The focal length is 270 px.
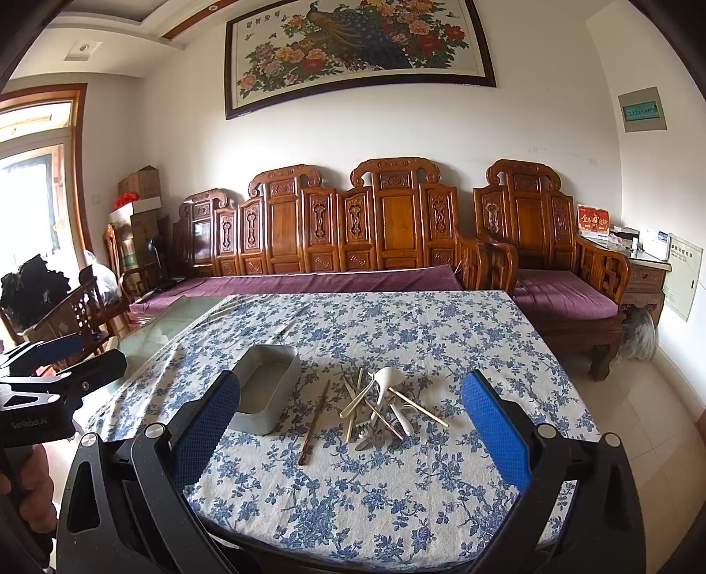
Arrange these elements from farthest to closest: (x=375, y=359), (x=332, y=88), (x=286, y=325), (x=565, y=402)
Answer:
(x=332, y=88), (x=286, y=325), (x=375, y=359), (x=565, y=402)

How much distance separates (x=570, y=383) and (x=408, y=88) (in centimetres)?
165.6

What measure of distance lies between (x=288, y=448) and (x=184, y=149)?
224.7cm

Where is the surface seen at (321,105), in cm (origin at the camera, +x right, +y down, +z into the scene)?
(-18.8, -119.6, 137.8)

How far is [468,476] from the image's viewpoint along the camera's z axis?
294 millimetres

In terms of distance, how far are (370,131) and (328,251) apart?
781 mm

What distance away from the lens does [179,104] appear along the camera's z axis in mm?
1467

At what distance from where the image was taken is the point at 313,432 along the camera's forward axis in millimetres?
407

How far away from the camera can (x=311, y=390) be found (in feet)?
1.671

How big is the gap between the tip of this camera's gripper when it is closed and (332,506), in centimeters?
28.2

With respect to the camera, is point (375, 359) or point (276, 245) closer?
point (375, 359)

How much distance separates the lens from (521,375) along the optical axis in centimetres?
46.5

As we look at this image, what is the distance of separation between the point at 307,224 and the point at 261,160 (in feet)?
1.889

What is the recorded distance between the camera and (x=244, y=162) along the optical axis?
1600mm

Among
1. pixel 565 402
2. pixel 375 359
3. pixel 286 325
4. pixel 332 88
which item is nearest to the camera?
pixel 565 402

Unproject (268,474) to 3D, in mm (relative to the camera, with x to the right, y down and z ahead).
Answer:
(-123, 262, 328)

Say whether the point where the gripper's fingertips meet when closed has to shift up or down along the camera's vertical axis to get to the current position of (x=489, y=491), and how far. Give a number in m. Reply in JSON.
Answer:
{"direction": "down", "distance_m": 0.224}

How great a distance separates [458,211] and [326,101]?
1.054 meters

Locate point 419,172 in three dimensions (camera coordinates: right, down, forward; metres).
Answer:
(0.386, -0.715, 1.404)

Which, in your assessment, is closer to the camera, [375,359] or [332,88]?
[375,359]

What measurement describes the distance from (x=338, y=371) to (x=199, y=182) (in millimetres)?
1923

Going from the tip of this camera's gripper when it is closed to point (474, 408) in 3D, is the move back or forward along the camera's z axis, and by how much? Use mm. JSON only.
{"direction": "back", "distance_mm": 31}

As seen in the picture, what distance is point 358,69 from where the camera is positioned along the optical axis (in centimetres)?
121.8

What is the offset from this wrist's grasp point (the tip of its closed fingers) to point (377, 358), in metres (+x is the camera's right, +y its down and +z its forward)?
(0.055, 0.097, 0.459)

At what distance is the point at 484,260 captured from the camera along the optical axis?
89.7 cm

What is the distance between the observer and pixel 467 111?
1218mm
